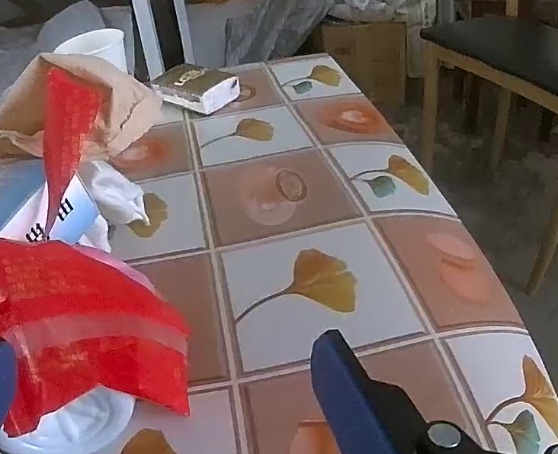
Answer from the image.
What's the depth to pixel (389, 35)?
1374 millimeters
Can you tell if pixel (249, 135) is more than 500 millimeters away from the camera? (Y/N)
N
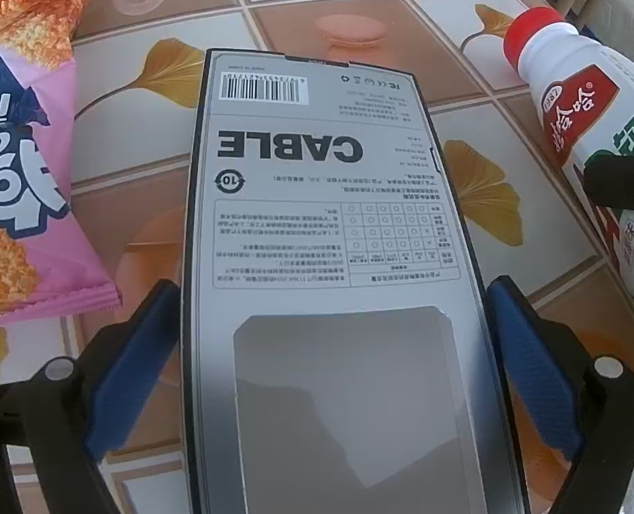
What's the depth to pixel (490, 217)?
153 millimeters
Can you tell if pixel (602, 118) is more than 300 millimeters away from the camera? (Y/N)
N
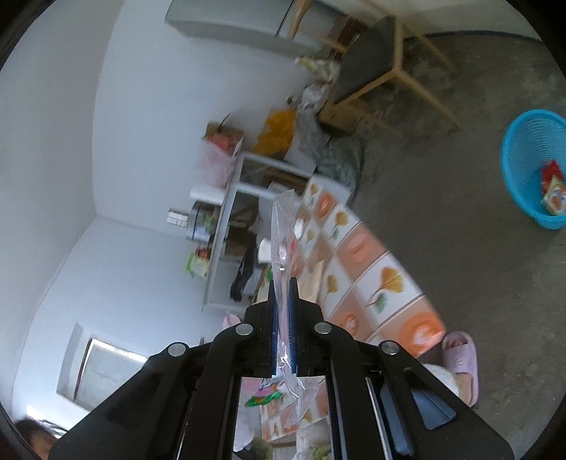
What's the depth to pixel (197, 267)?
1617 millimeters
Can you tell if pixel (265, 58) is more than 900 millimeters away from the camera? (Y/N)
Y
